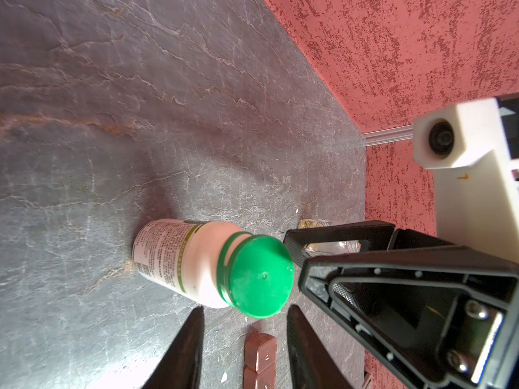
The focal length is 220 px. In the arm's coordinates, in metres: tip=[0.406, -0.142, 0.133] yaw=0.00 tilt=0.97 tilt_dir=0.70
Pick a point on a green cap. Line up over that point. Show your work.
Green cap: pixel (257, 276)
Going straight down, the gripper lands at: (178, 293)
Offset right in the picture ≈ 0.015 m
Offset up in the picture ≈ 0.013 m
Picture right, in the arm's axes = (cos(yaw), sin(yaw)) = (cos(0.00), sin(0.00)) = (1.000, 0.000)
Picture up, in the arm's axes = (-sin(yaw), cos(yaw)) = (0.000, 1.000)
Move = offset right × picture right + offset up × picture up = 0.015 × (1.000, 0.000) + 0.013 × (0.000, 1.000) = (0.015, 0.013) m
Target = tip + move = (0.406, -0.142) + (0.015, 0.013) = (0.421, -0.129) m
Length of the move = √(0.015² + 0.013²) = 0.01985 m
Lined up before moving (within 0.02 m)? 0.01985 < 0.02, so yes
